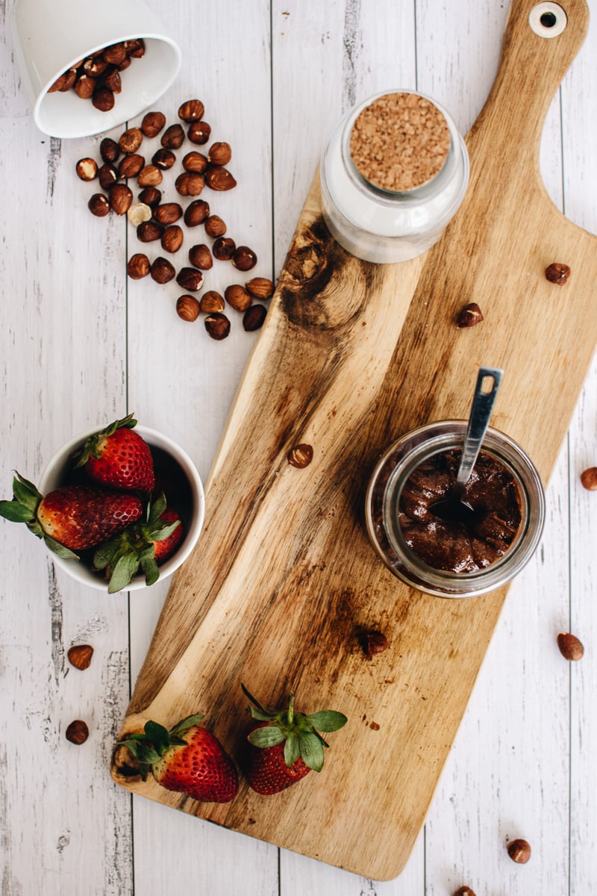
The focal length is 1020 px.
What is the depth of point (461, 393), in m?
0.54
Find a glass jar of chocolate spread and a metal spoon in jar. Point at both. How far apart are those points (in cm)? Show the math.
Glass jar of chocolate spread: pixel (452, 533), depth ~ 49.4 cm
Metal spoon in jar: pixel (471, 444), depth ~ 46.8 cm
Offset in the image plane ~ 4.3 cm
Depth offset = 49.4 - 46.8 = 2.6 cm
Straight-line distance = sqrt(offset in the image plane**2 + depth offset**2) = sqrt(4.3**2 + 2.6**2) = 5.0 cm
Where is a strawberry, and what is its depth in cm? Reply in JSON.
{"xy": [185, 760], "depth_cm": 51.0}
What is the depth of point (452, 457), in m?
0.50
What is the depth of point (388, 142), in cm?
48.9
